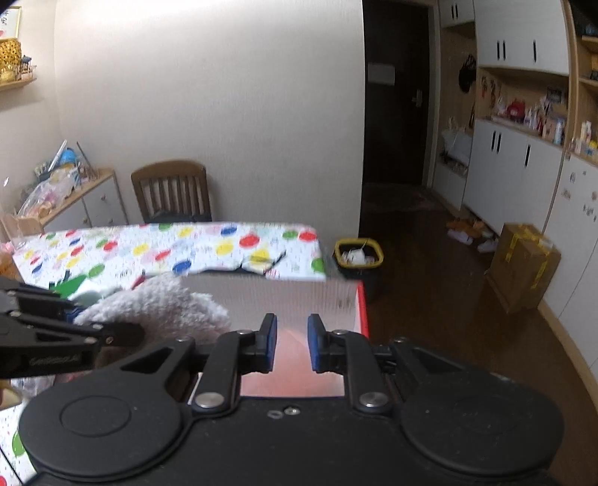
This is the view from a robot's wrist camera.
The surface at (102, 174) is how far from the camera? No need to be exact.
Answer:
~1.1 m.
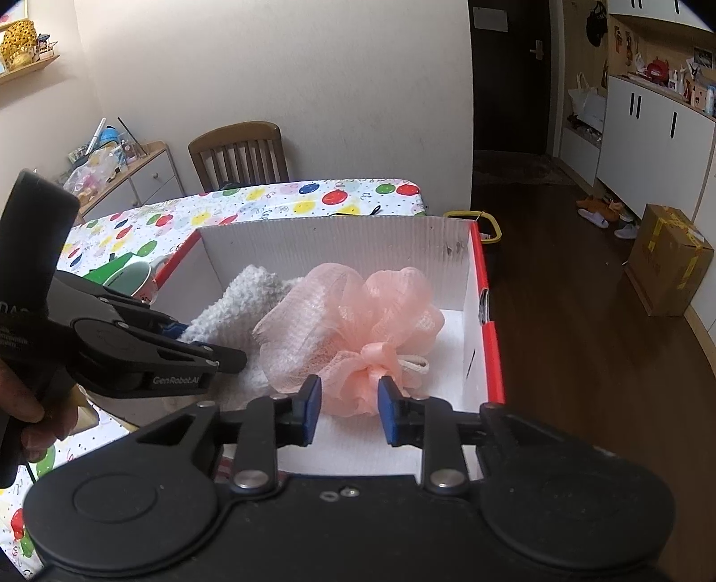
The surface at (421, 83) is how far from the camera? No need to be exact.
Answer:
~1.0 m.
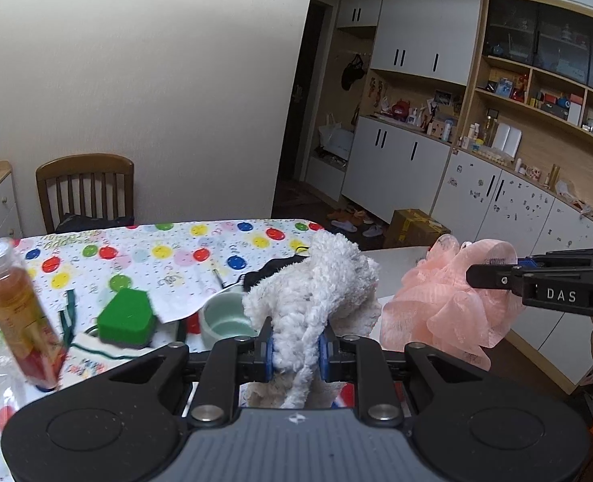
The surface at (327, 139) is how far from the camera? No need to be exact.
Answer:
~3.0 m.
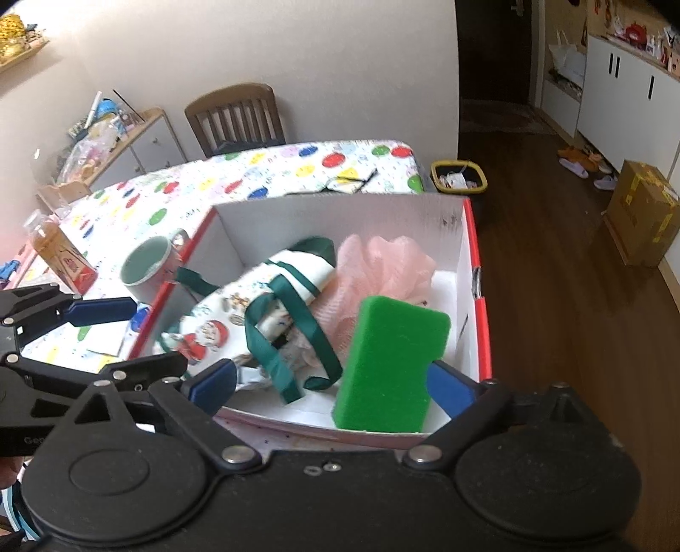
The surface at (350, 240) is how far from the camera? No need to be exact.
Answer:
~0.3 m.
